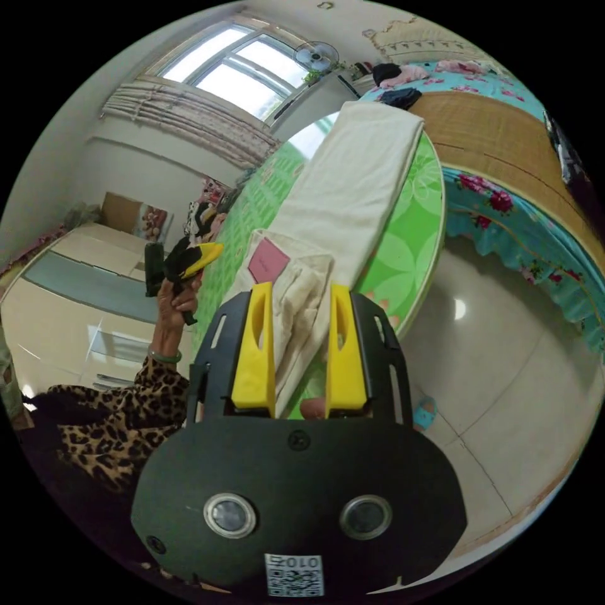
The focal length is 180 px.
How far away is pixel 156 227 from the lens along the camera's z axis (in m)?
1.723

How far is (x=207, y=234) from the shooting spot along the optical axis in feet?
5.564

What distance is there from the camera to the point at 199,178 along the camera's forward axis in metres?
1.637

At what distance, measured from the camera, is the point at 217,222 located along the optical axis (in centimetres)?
166.1

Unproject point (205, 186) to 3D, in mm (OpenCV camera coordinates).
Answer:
(-1232, -1573, 1736)

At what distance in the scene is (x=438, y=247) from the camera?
14.4 cm

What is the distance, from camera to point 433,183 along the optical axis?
0.480 feet

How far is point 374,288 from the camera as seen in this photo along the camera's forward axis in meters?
0.195

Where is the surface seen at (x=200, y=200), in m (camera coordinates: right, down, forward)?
(-1.316, -1.409, 1.817)

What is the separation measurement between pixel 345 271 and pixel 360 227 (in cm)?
6.9

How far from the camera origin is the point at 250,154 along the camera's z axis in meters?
1.537

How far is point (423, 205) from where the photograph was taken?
6.22 inches

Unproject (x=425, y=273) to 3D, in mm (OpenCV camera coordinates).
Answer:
(125, -36, 149)
